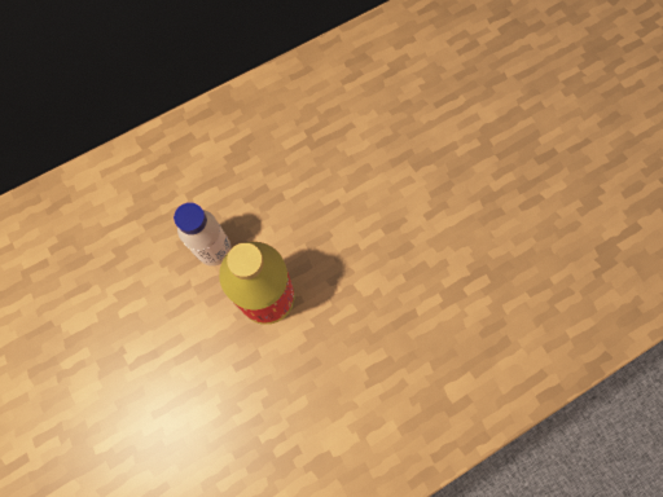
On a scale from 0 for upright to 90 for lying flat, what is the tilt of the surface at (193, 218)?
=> 89°.
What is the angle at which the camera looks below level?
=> 74°.
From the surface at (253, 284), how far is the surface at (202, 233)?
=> 4 in.
